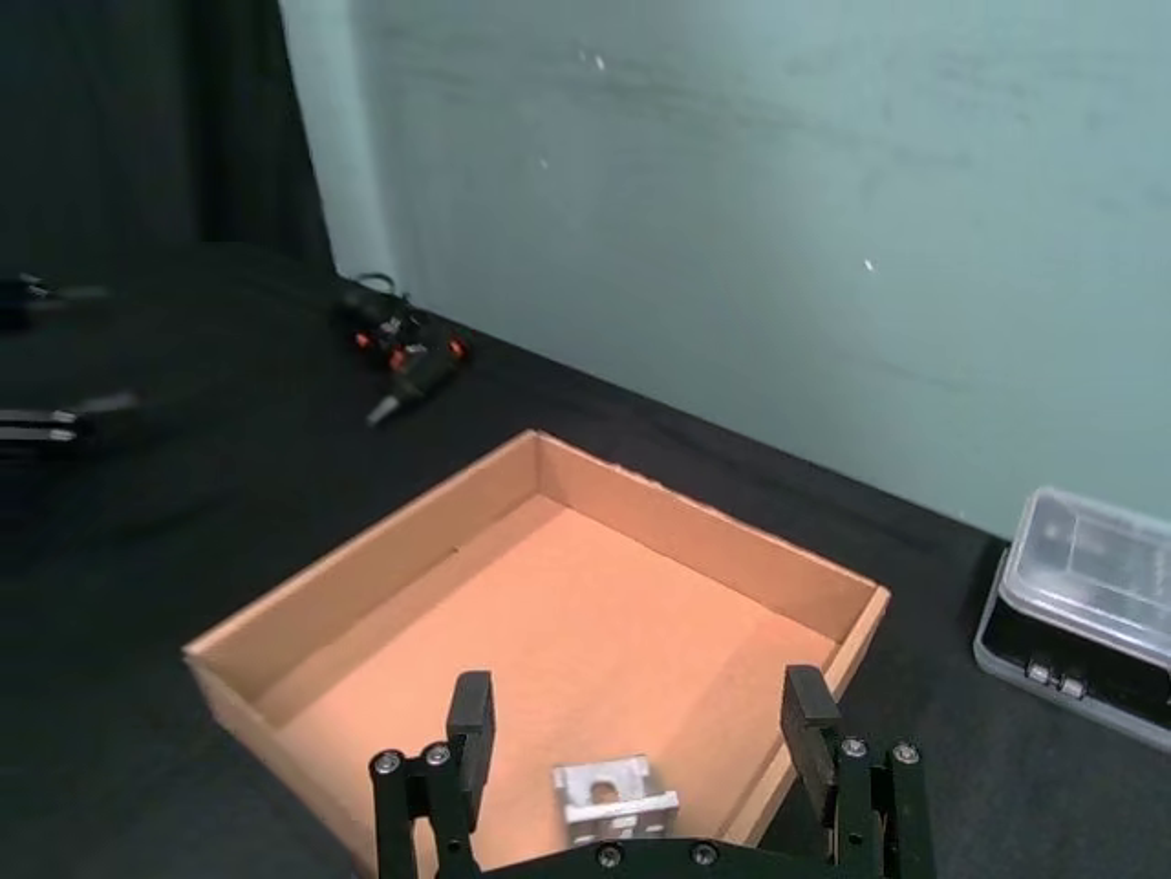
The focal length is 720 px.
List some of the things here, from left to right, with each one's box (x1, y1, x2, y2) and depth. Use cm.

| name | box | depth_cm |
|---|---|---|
| brown cardboard box | [185, 432, 887, 868] | 34.3 |
| silver metal bracket | [553, 754, 679, 846] | 25.9 |
| clear plastic case | [999, 489, 1171, 670] | 30.3 |

